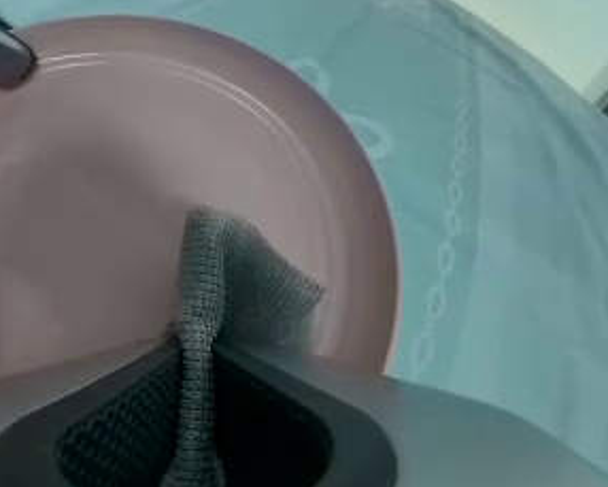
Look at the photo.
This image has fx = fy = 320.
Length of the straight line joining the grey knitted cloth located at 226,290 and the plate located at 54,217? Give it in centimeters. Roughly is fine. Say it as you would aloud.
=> nine centimetres
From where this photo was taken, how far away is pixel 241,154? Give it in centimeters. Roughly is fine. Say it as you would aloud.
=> sixteen centimetres
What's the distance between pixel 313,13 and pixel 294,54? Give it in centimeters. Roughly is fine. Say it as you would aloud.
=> nine centimetres
